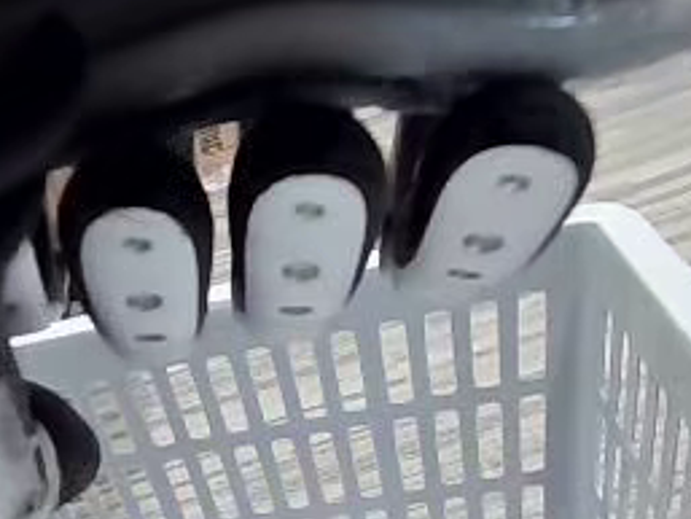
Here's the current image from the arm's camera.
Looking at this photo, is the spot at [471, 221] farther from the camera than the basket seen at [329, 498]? No.
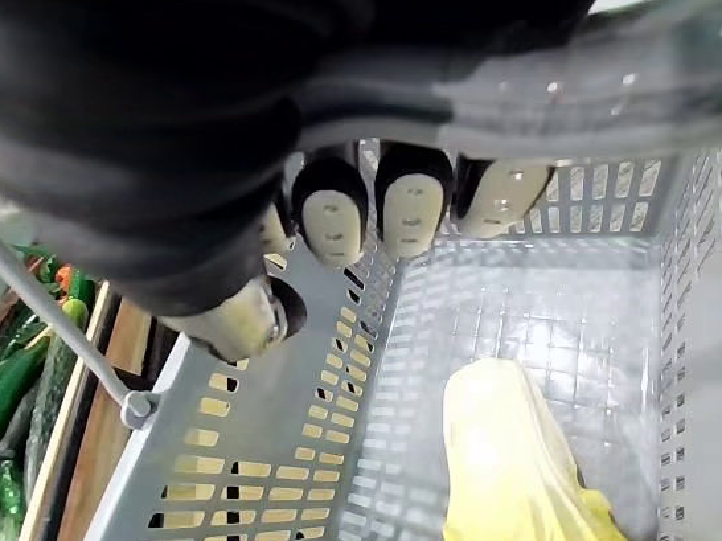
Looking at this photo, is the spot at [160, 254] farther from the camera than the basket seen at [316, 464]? No.
